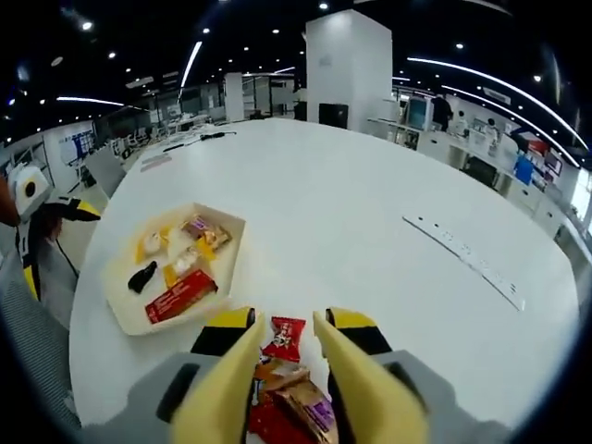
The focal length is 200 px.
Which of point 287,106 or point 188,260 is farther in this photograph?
point 287,106

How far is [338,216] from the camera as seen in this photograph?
0.308m

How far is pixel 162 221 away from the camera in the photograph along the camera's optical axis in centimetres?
25.9

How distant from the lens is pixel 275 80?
16.256 ft

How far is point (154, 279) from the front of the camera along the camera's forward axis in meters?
0.192

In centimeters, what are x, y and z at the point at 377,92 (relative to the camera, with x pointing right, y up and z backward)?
(131.0, 203.0, -229.9)

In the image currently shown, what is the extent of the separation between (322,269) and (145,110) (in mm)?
7198

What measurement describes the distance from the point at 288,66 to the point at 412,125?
5.187m

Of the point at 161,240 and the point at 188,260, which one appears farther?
the point at 161,240

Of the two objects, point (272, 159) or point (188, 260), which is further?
point (272, 159)

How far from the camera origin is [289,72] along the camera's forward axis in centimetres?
492.2

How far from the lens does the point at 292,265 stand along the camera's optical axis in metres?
0.227

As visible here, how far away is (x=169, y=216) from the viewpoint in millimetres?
265

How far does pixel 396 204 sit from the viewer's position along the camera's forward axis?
0.339m

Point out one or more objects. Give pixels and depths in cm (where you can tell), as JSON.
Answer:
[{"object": "white table", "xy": [370, 222], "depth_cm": 29.4}, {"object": "tray", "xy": [120, 310]}]

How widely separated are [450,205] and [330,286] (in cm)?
36.9

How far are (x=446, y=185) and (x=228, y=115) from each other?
6.483 meters

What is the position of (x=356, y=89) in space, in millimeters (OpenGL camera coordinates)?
(879, 1868, -2118)
